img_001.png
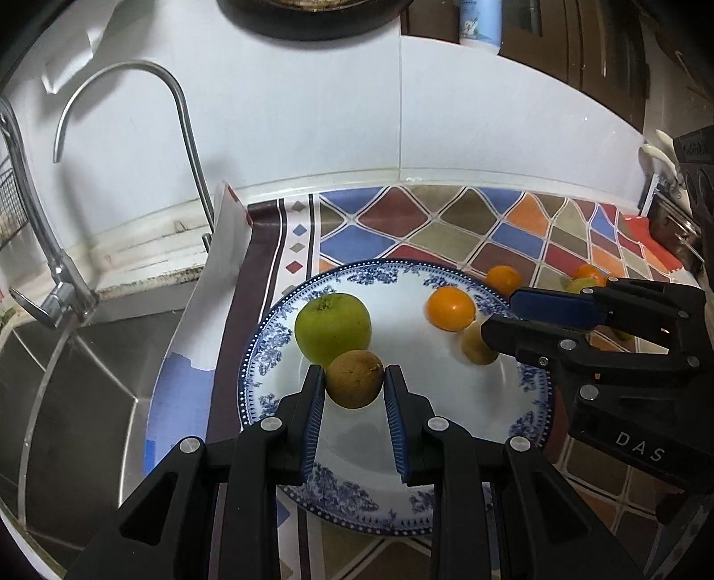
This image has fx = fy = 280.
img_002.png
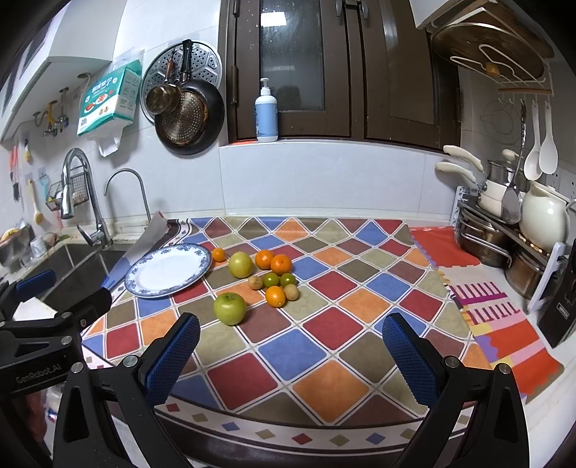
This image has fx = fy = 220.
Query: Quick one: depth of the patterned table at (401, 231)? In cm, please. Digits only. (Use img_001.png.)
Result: 32.3
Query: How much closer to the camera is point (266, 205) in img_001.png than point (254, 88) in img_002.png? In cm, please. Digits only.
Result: 22.2
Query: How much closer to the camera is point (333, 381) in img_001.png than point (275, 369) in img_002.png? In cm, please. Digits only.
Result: 13.7
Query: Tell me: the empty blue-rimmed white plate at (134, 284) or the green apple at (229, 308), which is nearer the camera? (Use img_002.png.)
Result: green apple
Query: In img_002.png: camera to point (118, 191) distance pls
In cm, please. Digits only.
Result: 63.1
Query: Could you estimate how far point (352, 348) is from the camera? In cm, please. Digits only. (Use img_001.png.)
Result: 16.4
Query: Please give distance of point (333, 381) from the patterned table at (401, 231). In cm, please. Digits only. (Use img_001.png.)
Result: 24.9
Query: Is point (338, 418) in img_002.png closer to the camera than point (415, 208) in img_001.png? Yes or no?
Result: Yes.
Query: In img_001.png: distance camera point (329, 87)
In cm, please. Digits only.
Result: 24.4
